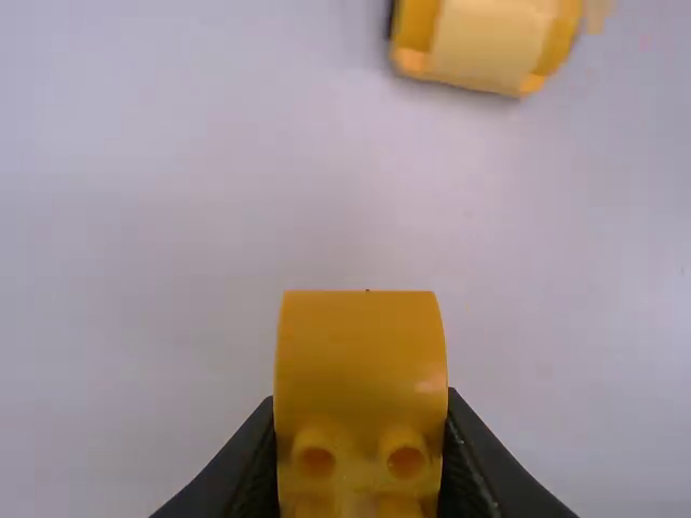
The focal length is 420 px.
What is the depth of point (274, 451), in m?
0.078
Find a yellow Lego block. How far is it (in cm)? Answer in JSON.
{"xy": [361, 383], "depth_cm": 7.8}
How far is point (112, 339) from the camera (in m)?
0.175
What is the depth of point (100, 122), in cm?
16.2
